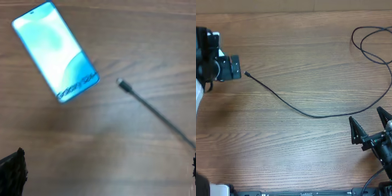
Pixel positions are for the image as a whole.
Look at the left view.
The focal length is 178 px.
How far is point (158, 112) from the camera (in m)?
0.296
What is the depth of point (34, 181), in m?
0.277
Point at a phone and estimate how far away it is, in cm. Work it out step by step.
Position in the image: (54, 51)
Edge pixels: (30, 10), (81, 92)
Span in pixels = √((81 − 30)² + (92 − 10)²) = 97 px
True span ≈ 15.7 cm
Depth = focal length × true span ÷ span in pixels = 178 × 15.7 ÷ 97 = 28.8 cm
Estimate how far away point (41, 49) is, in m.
0.282
